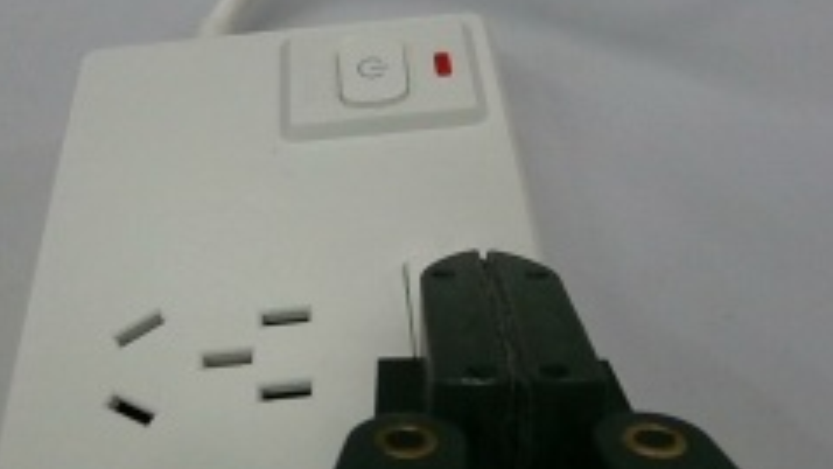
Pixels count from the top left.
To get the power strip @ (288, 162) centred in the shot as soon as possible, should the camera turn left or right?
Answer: Left.
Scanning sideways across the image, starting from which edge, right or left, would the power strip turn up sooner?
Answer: Left.
